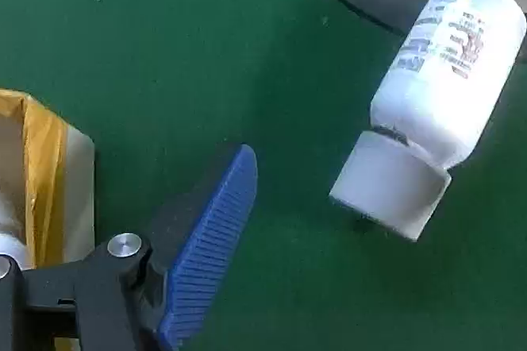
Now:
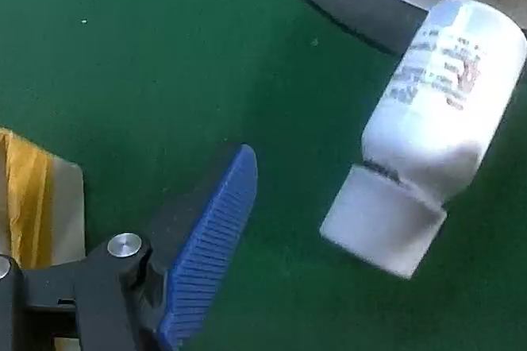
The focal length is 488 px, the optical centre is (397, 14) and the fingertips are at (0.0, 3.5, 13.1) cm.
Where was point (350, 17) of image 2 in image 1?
out of view
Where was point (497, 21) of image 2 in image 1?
out of view
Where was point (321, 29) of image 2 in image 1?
[330, 9]
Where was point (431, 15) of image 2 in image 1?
out of view
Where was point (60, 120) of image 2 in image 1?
[66, 111]
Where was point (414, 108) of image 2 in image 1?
[421, 76]
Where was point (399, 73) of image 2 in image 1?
[406, 46]
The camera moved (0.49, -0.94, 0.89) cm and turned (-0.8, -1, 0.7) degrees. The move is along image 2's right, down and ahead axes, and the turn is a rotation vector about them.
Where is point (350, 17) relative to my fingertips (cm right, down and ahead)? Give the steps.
Same point in image 1: out of view, so can't triangulate
Depth ≈ 17.4 cm
Right of the camera = (x - centre x) × depth / focal length = (350 - 397) × 17.4 / 488 = -1.7 cm
Down from the camera = (y - centre y) × depth / focal length = (17 - 14) × 17.4 / 488 = 0.1 cm
Offset = (right, down, depth) - fingertips = (-1.7, 0.1, 17.4) - (0.0, 3.5, 13.1) = (-1.7, -3.4, 4.3) cm
Between the fingers? no
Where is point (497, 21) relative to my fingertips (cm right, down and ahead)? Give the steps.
Same point in image 1: out of view, so can't triangulate
Depth ≈ 14.0 cm
Right of the camera = (x - centre x) × depth / focal length = (497 - 397) × 14.0 / 488 = 2.9 cm
Down from the camera = (y - centre y) × depth / focal length = (21 - 14) × 14.0 / 488 = 0.2 cm
Offset = (right, down, depth) - fingertips = (2.9, 0.2, 14.0) - (0.0, 3.5, 13.1) = (2.9, -3.3, 0.9) cm
Between the fingers? no
